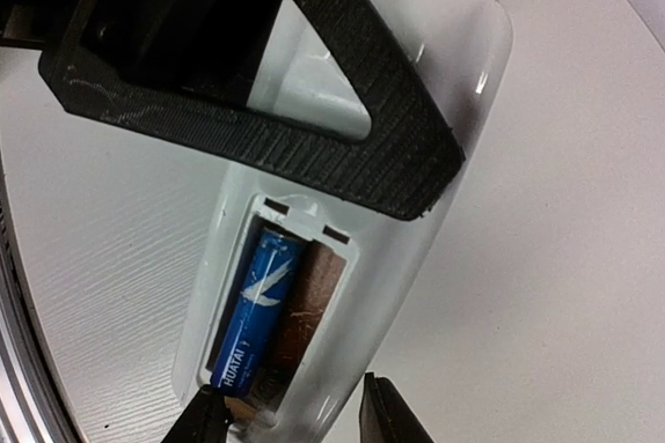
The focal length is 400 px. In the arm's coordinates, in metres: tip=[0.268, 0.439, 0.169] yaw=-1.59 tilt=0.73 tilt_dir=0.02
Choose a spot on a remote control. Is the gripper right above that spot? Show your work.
Remote control: at (397, 256)
Where the gripper would land: (293, 401)
Offset right in the image ≈ 0.021 m
Offset up in the image ≈ 0.034 m
Image right, in the arm's axes = (cos(yaw), sin(yaw)) = (cos(-1.59), sin(-1.59)) = (-0.019, -1.000)
Image up, in the arm's axes = (-sin(yaw), cos(yaw)) = (1.000, -0.019)
Move = offset right × image right + offset up × image up = 0.021 × (-0.019, -1.000) + 0.034 × (1.000, -0.019) = (0.034, -0.022) m
New position = tip + move = (0.268, 0.439) + (0.034, -0.022) = (0.302, 0.417) m
Length of the move = √(0.034² + (-0.022)²) = 0.040 m
Lined up (within 0.02 m)? 0.040 ≥ 0.02, so no
